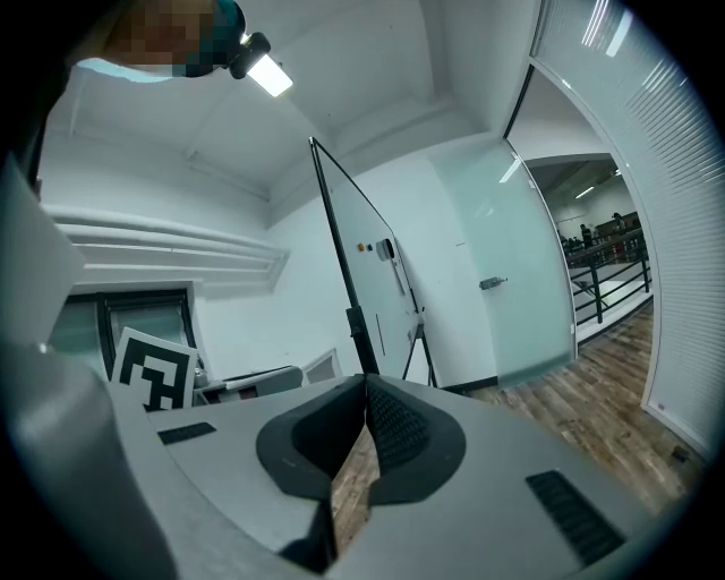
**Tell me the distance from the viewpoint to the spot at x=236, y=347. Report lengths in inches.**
That's 60.8in.

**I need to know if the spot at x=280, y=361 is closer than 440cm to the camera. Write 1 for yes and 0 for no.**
1

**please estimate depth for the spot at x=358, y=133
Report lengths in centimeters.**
About 178.2cm.

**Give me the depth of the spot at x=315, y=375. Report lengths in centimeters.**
About 192.6cm.

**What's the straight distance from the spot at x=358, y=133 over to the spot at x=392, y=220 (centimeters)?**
roughly 144.6cm

